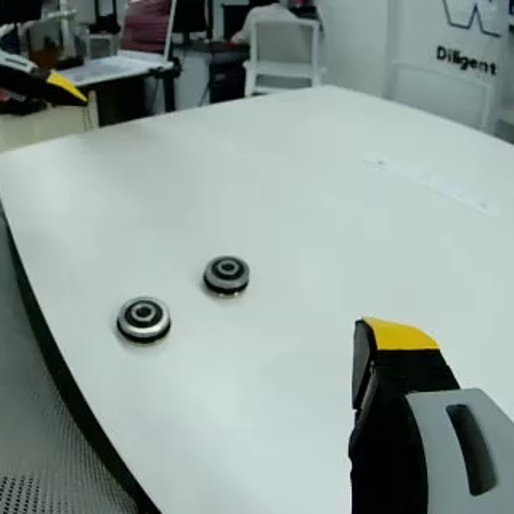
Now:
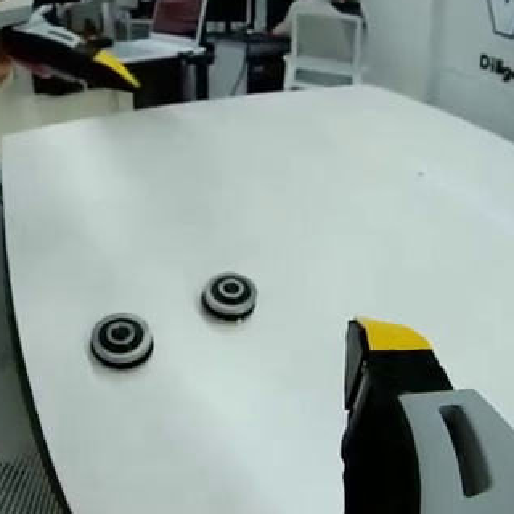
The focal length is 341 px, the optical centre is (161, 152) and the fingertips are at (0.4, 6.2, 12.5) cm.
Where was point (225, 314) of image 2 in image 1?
[224, 288]
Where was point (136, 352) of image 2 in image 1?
[157, 327]
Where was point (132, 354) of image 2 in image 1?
[154, 329]
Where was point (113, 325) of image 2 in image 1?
[136, 306]
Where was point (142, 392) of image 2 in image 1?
[166, 363]
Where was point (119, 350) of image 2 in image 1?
[143, 326]
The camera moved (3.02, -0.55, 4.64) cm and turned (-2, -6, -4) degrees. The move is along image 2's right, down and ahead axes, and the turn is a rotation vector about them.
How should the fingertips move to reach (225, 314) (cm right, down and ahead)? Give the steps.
Match in image 1: (224, 288)
Lens distortion: too large to triangulate
Depth by eye: about 23.0 cm
Right of the camera: about 4.7 cm
Down from the camera: about 12.0 cm
From the fingertips = (right, down, depth) - fingertips = (4.7, 12.0, 23.0) - (0.4, 6.2, 12.5) = (4.3, 5.8, 10.5) cm
Would closing now pinch that exact spot? no
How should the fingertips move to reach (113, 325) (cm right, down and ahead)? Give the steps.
Match in image 1: (136, 306)
Lens distortion: noticeable, but triangulation still works here
Without the rotation = (136, 306) rotated by (2, 6, 4) degrees = (162, 291)
Shift in x = 162 - 113 = 49 px
Pixels from centre = 162 - 161 = 1 px
Depth = (focal length * move right - pixels from centre * move ahead) / shift = (341 * 3.02 - 1 * 4.64) / 49 = (1029.82 - 4.64) / 49 = 1025.18 / 49 = 20.9 cm
Right of the camera: about -3.3 cm
Down from the camera: about 11.7 cm
From the fingertips = (right, down, depth) - fingertips = (-3.3, 11.7, 20.9) - (0.4, 6.2, 12.5) = (-3.7, 5.5, 8.4) cm
Would closing now pinch that exact spot? no
